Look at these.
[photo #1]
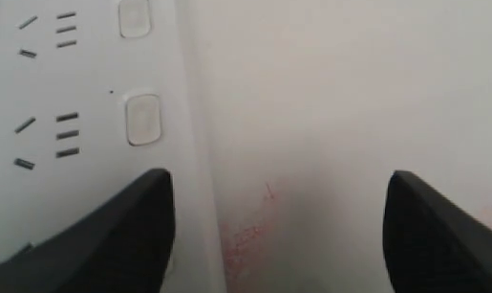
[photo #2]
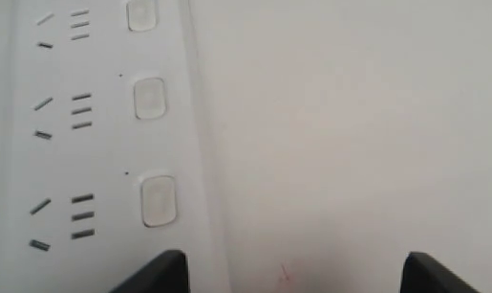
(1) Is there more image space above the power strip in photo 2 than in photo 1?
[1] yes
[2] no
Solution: [1] yes
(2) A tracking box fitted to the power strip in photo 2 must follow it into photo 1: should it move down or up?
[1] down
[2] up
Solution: [2] up
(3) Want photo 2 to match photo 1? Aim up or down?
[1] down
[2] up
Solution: [1] down
